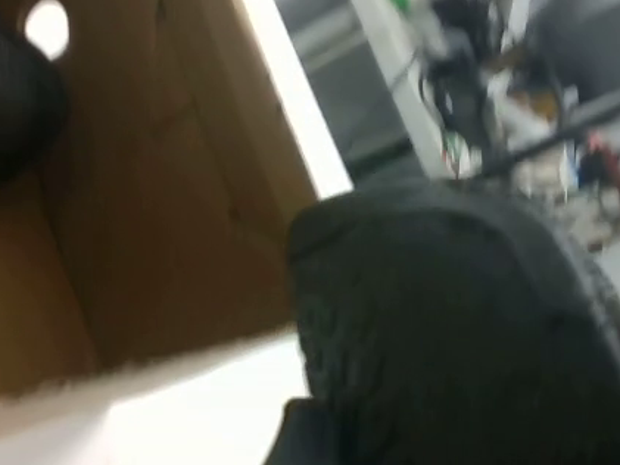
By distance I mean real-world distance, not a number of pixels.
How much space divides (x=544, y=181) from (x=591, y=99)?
1.604ft

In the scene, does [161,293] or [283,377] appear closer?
[161,293]

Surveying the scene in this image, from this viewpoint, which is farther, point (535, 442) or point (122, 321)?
point (122, 321)

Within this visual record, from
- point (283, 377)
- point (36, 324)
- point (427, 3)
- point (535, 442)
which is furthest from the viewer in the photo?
point (427, 3)

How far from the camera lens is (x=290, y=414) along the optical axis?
4.14 inches

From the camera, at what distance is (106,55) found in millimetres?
382

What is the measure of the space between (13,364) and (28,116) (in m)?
0.097

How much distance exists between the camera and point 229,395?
0.486 meters

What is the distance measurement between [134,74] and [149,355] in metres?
0.120

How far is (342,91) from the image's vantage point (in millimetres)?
1552

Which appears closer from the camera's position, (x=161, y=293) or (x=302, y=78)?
(x=161, y=293)

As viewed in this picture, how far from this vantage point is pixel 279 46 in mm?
799

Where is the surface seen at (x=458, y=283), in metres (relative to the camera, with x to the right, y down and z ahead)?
(0.016, 0.005, 0.095)

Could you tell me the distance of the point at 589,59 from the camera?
6.725ft

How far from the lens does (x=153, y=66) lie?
37.4cm

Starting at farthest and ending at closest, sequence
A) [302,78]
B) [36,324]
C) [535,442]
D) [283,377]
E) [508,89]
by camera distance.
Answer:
[508,89] > [302,78] > [283,377] > [36,324] > [535,442]

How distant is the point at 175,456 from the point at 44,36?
0.202m

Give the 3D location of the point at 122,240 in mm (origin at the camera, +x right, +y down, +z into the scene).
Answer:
(-82, 3, 389)

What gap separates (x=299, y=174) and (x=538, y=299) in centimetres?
26.9

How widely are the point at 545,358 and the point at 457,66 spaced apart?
1512 millimetres

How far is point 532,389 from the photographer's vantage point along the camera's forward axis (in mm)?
90

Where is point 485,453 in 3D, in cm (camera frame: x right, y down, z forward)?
(1.8, 2.3, 9.3)

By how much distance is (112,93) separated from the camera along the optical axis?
0.383 metres
